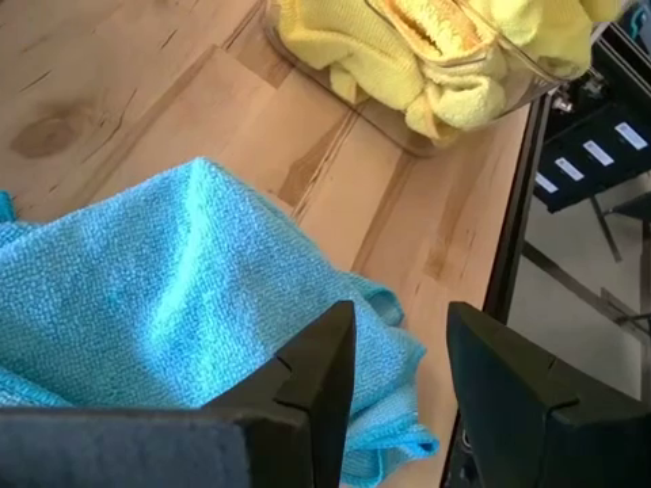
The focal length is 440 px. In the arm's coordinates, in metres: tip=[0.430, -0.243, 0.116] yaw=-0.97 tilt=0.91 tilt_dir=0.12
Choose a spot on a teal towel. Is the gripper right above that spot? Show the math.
Teal towel: at (117, 307)
Going straight down, the gripper lands at: (256, 381)
Gap right in the image ≈ -0.064 m
Gap up in the image ≈ 0.021 m
Image right, in the arm's axes = (cos(yaw), sin(yaw)) = (cos(-0.97), sin(-0.97)) = (0.565, -0.825)
Image up, in the arm's axes = (-sin(yaw), cos(yaw)) = (0.825, 0.565)
Move = gap right × image right + gap up × image up = -0.064 × (0.565, -0.825) + 0.021 × (0.825, 0.565) = (-0.019, 0.065) m
Goal = tip + move = (0.430, -0.243) + (-0.019, 0.065) = (0.411, -0.178) m
Distance to move = √((-0.019)² + 0.065²) = 0.068 m
Lined up (within 0.02 m)? 0.068 ≥ 0.02, so no
